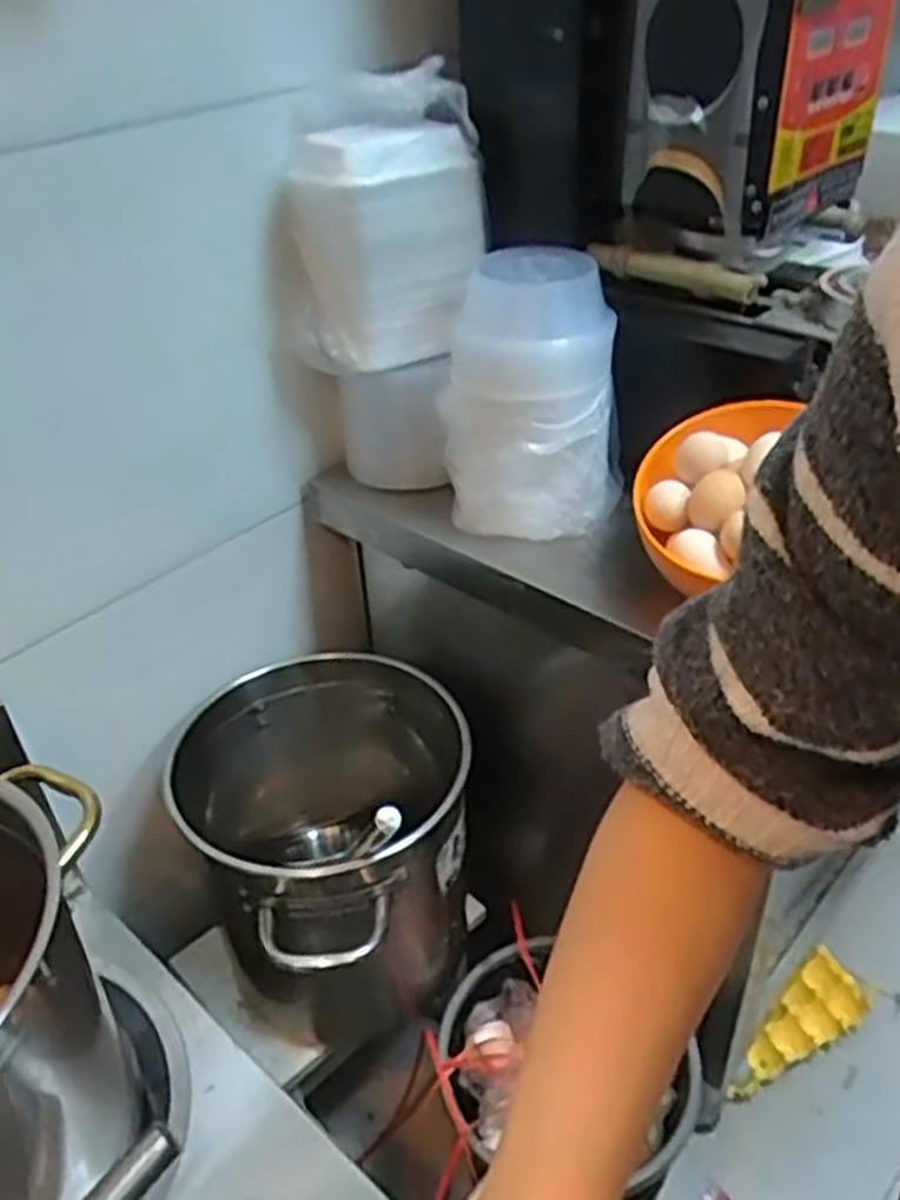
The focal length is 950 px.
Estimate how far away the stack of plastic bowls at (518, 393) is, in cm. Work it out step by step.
Endpoints: (527, 247), (533, 542)
Real span: about 28.1 cm
Span in pixels = sqrt((533 - 527)^2 + (542 - 247)^2) = 295 px
Depth = focal length * real span / span in pixels = 950 * 28.1 / 295 = 90.5 cm
